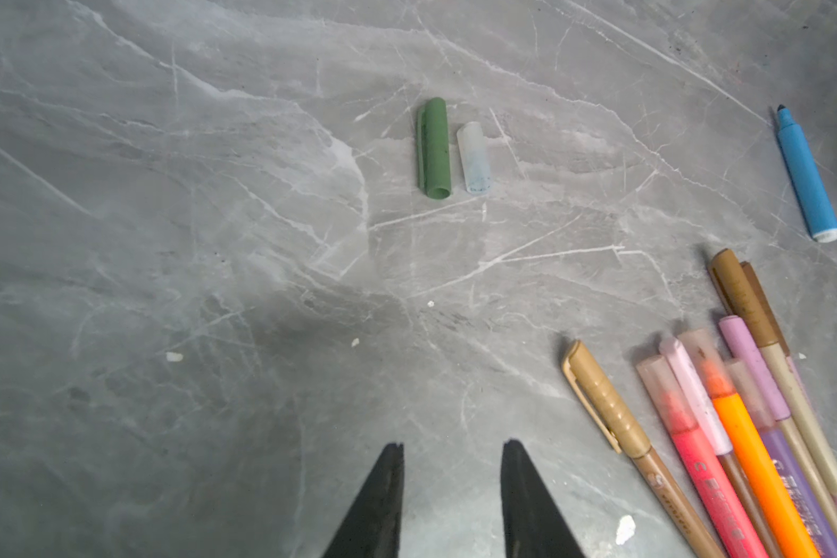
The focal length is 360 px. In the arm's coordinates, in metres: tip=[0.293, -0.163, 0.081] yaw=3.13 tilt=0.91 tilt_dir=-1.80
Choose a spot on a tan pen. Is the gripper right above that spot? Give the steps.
Tan pen: pixel (729, 278)
Where the gripper would land: (409, 451)
Error right in the picture ≈ 0.199 m
Error up in the picture ≈ 0.088 m
Picture right, in the arm's axes = (cos(yaw), sin(yaw)) = (cos(3.13), sin(3.13)) = (-1.000, 0.012)
Picture up, in the arm's axes = (-sin(yaw), cos(yaw)) = (-0.012, -1.000)
Move = error right * picture right + error up * picture up = 0.199 * (-1.000, 0.012) + 0.088 * (-0.012, -1.000) = (-0.200, -0.086) m
New position = tip + move = (0.293, -0.163) + (-0.200, -0.086) = (0.093, -0.249) m
Length of the move = sqrt((-0.200)^2 + (-0.086)^2) = 0.218 m
Lined up (within 0.02 m)? 0.218 >= 0.02, so no
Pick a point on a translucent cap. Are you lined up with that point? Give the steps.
Translucent cap: pixel (655, 371)
Where the gripper would land: (409, 451)
Error right in the picture ≈ 0.132 m
Error up in the picture ≈ 0.034 m
Picture right, in the arm's axes = (cos(yaw), sin(yaw)) = (cos(3.13), sin(3.13)) = (-1.000, 0.012)
Picture up, in the arm's axes = (-sin(yaw), cos(yaw)) = (-0.012, -1.000)
Move = error right * picture right + error up * picture up = 0.132 * (-1.000, 0.012) + 0.034 * (-0.012, -1.000) = (-0.132, -0.032) m
New position = tip + move = (0.293, -0.163) + (-0.132, -0.032) = (0.161, -0.195) m
Length of the move = sqrt((-0.132)^2 + (-0.032)^2) = 0.136 m
Lined up (within 0.02 m)? 0.136 >= 0.02, so no
